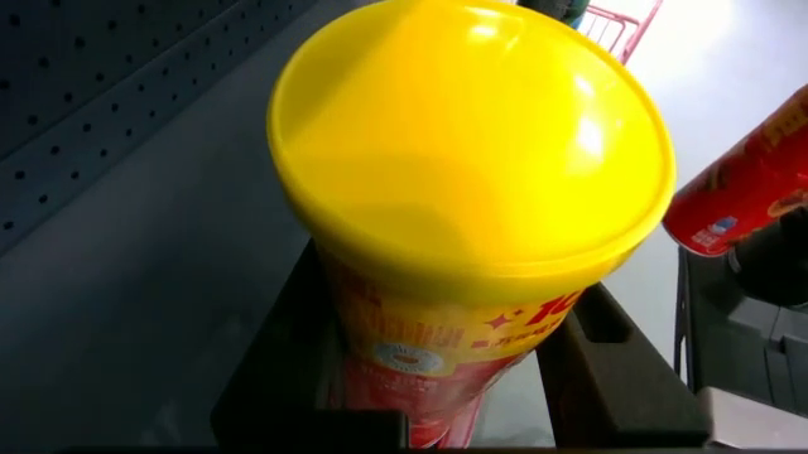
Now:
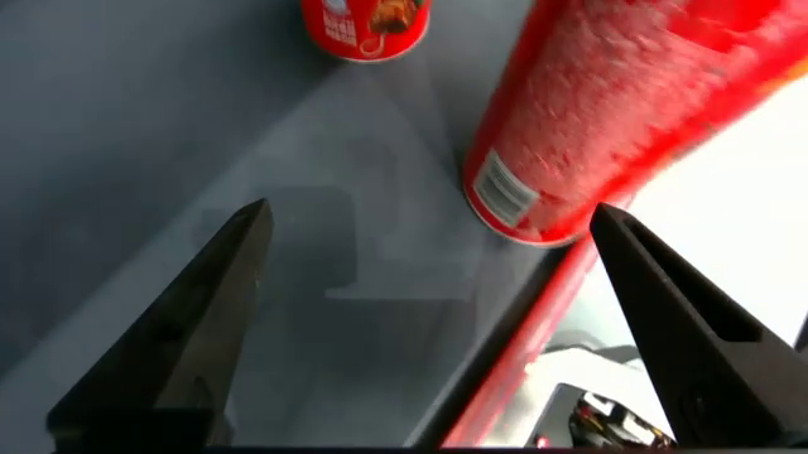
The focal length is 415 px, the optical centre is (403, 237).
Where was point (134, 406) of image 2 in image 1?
on the gripper
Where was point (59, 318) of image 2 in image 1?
out of view
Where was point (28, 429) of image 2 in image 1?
out of view
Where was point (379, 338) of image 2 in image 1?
out of view
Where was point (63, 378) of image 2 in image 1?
out of view
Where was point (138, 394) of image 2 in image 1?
on the gripper
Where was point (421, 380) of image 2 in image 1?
out of view
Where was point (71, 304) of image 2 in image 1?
out of view
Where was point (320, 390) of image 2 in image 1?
out of view
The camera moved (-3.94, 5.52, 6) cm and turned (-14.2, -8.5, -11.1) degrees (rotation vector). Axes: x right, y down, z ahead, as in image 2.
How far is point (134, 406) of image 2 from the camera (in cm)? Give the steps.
In image 1: it moves with the camera, so can't triangulate
Estimated depth ≈ 6.5 cm
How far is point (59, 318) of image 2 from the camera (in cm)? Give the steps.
In image 1: out of view, so can't triangulate
Estimated depth ≈ 17.0 cm
